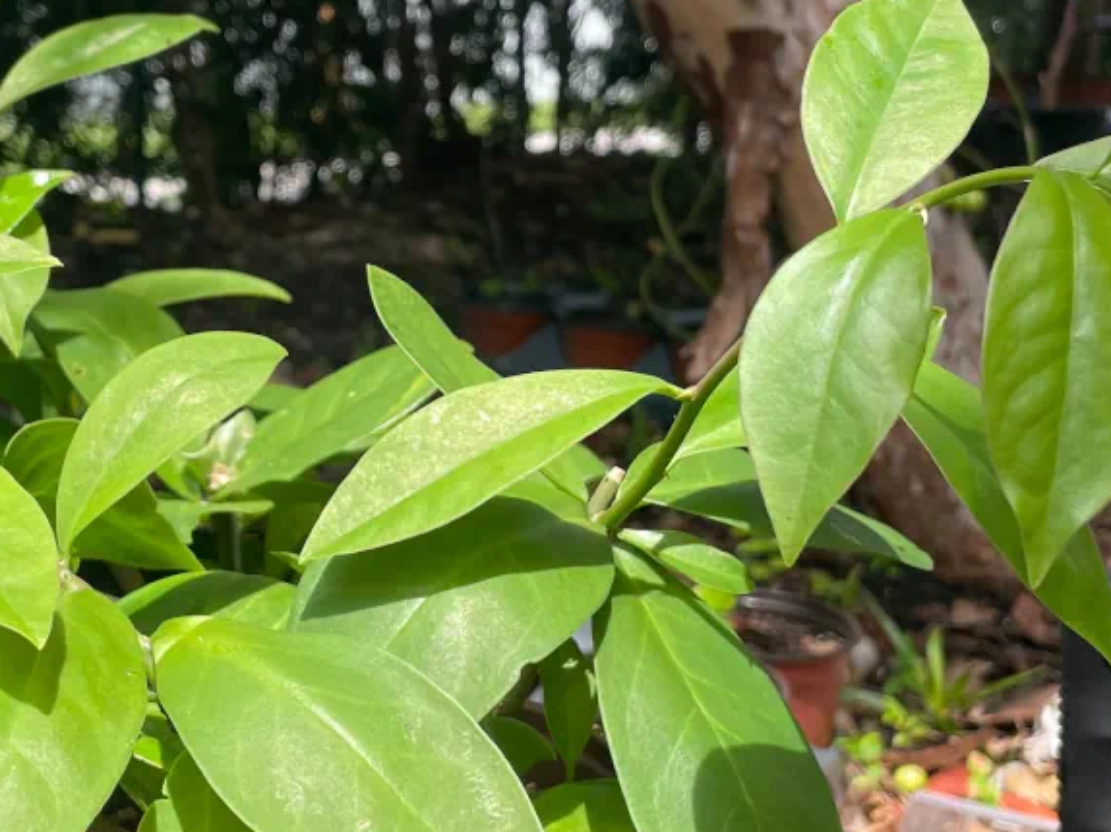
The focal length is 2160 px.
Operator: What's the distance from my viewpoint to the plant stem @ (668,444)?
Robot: 46.2 cm
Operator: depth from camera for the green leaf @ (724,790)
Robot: 44.9 cm
